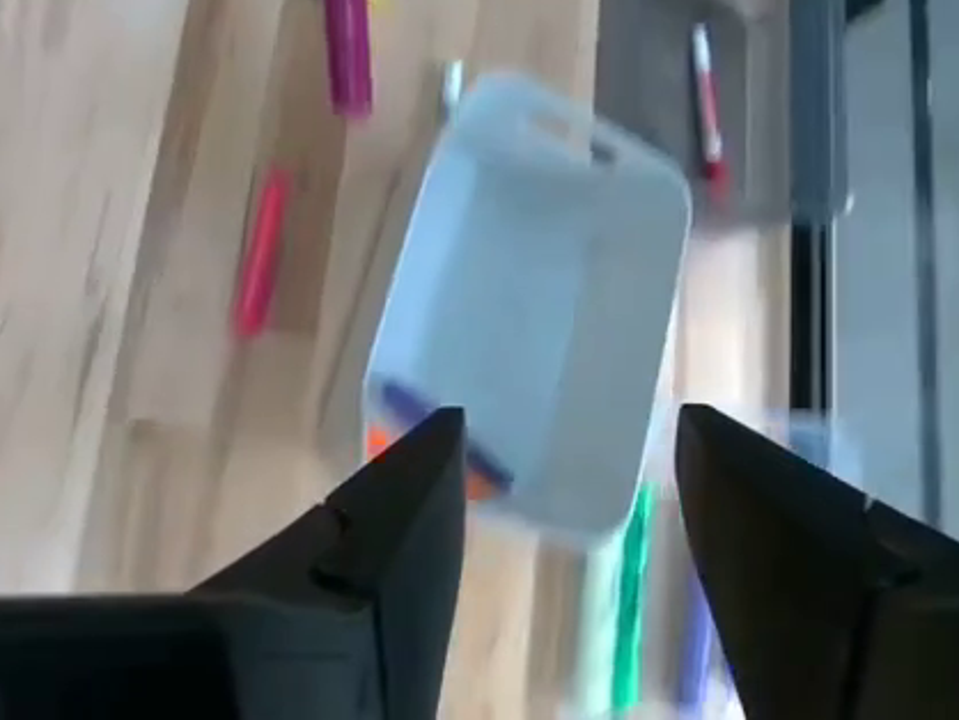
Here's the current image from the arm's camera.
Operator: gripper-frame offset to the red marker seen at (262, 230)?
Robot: 5.3 in to the left, then 1.4 in down, then 10.3 in forward.
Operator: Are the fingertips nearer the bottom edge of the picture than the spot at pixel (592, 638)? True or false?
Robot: False.
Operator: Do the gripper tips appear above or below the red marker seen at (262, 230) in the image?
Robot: Below.
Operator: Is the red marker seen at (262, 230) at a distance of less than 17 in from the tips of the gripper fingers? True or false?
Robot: True.
